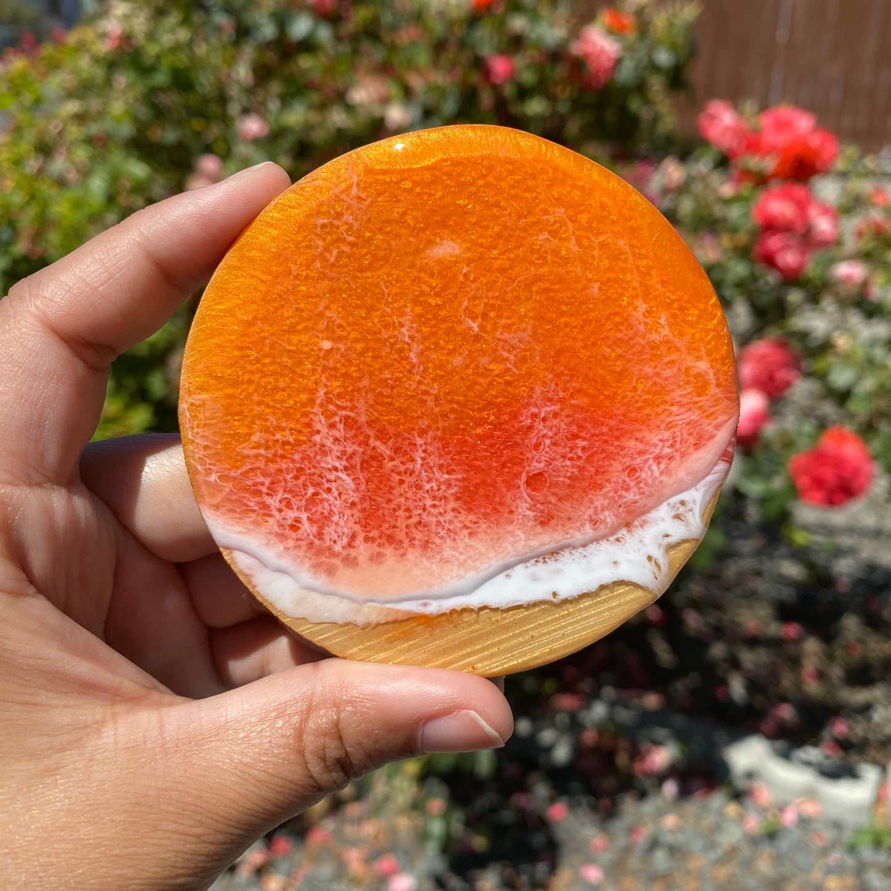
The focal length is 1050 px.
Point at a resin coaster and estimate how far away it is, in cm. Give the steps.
Position in the image: (456, 402)
Edges: (193, 478), (724, 326)
Span in pixels = sqrt((724 - 193)**2 + (478 - 326)**2) = 552 px
True span ~ 9.9 cm
Distance from the camera = focal length * true span / span in pixels = 1050 * 9.9 / 552 = 18.8 cm
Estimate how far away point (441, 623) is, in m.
0.189
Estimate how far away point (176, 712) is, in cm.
18.2
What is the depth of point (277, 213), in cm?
18.7
